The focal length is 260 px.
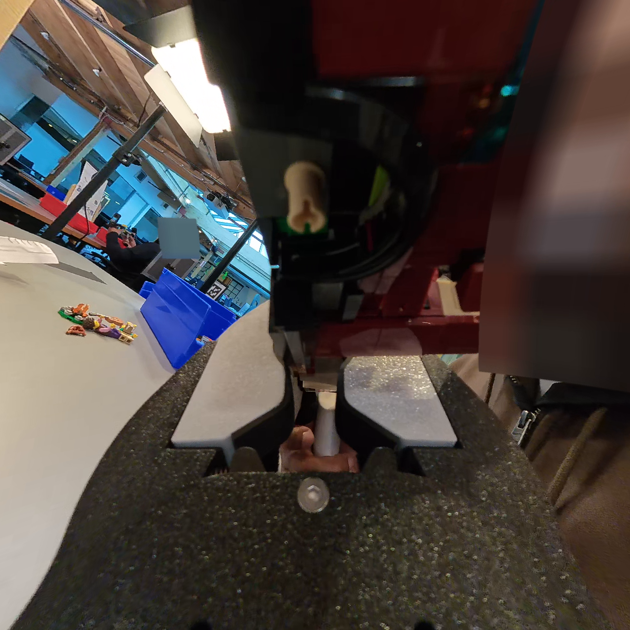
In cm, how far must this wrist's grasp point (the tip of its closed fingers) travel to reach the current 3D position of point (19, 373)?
21.6

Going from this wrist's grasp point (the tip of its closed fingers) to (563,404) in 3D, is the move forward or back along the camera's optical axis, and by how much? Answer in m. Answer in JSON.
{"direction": "forward", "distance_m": 0.053}

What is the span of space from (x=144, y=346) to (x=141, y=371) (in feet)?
0.299

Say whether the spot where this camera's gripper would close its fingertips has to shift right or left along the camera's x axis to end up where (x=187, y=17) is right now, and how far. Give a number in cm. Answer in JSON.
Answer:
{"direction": "left", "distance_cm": 24.5}

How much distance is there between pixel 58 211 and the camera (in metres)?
1.986

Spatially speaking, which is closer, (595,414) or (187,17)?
(595,414)

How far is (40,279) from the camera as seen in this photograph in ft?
1.204

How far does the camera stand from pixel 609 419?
6.98 inches

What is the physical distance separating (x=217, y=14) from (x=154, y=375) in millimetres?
355

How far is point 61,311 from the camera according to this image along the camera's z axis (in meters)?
0.307

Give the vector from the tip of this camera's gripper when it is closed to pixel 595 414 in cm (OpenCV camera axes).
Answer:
(19.3, 7.8, 3.7)

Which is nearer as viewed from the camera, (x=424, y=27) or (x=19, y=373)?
(x=424, y=27)

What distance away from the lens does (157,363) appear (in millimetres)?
362

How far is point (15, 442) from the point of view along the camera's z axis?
0.457ft

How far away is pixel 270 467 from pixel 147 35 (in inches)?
34.06

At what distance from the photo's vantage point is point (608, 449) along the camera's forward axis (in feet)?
0.567

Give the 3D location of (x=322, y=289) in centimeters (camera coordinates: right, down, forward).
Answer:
(0.2, -0.6, 6.4)

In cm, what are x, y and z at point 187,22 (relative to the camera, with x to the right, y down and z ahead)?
(-25.1, -57.8, 52.1)

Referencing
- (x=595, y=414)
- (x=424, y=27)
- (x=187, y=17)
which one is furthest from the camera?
(x=187, y=17)

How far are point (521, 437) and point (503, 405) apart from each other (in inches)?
1.78

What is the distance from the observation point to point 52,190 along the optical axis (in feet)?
13.055

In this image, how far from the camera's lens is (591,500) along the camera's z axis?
0.166m

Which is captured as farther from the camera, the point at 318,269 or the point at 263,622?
the point at 318,269

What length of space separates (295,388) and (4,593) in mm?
131

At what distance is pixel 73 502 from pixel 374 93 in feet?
0.660

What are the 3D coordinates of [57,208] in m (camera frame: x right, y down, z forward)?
(-1.929, -0.795, 1.978)

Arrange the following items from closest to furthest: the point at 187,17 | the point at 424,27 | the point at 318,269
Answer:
the point at 424,27
the point at 318,269
the point at 187,17
